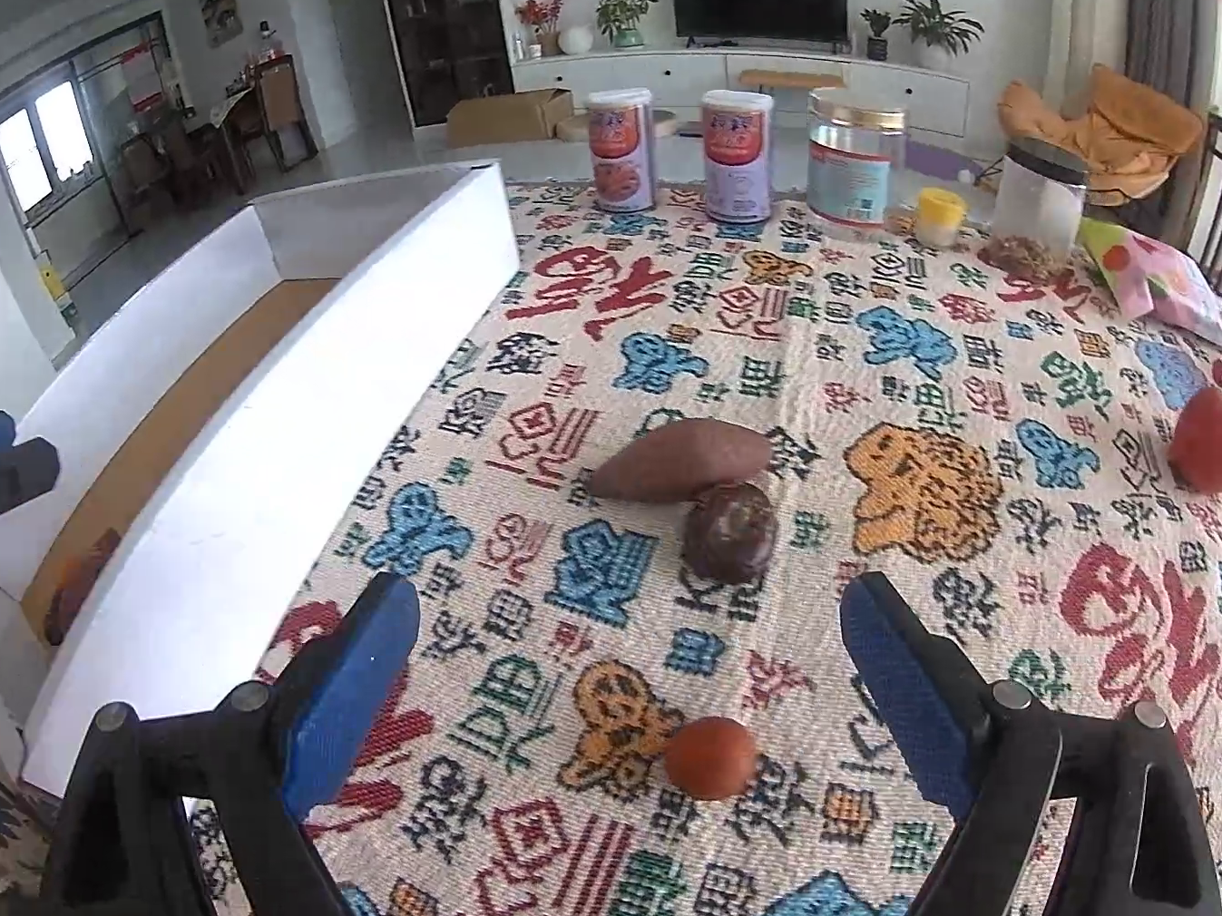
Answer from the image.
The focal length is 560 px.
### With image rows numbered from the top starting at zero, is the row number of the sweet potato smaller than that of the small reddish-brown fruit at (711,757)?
Yes.

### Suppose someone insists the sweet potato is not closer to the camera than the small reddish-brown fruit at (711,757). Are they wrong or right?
Right.

